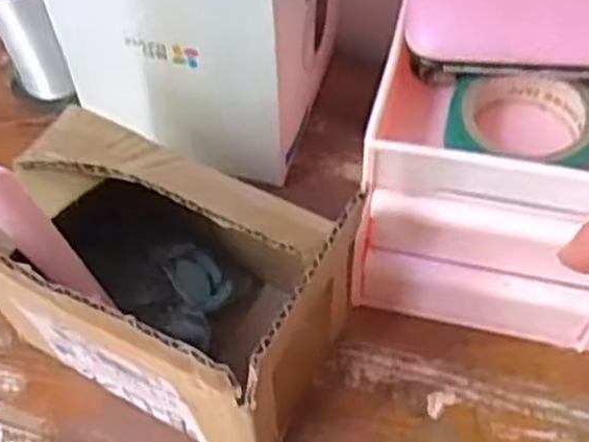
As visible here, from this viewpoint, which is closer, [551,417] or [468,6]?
[468,6]

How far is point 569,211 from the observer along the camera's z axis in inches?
11.10

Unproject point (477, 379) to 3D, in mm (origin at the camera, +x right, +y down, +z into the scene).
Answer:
(78, 68, 355)

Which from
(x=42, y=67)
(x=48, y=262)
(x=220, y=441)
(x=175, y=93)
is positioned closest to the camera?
(x=48, y=262)

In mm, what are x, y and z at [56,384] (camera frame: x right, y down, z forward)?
(-105, 72, 359)

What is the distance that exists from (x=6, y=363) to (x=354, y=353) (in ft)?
0.516

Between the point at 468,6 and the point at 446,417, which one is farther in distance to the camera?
the point at 446,417

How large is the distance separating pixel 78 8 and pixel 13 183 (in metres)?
0.112

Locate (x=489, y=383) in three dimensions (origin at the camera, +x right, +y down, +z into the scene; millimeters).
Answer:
(83, 69, 355)

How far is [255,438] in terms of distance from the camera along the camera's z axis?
1.100ft

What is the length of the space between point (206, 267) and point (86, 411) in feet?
0.266

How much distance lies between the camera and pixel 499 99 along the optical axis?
1.030 feet

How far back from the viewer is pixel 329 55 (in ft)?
1.315

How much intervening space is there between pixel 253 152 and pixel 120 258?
81mm

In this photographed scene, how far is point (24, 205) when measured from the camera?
266 mm

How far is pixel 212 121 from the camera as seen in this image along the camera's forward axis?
0.379 metres

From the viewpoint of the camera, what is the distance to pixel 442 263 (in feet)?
1.076

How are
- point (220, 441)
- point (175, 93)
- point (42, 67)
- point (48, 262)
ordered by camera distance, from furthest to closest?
1. point (42, 67)
2. point (175, 93)
3. point (220, 441)
4. point (48, 262)

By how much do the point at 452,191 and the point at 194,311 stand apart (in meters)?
0.119

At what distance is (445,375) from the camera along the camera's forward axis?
0.357 meters

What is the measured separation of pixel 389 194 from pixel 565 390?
0.416 ft

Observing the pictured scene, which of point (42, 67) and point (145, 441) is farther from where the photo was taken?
point (42, 67)

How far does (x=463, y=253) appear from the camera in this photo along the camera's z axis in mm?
321
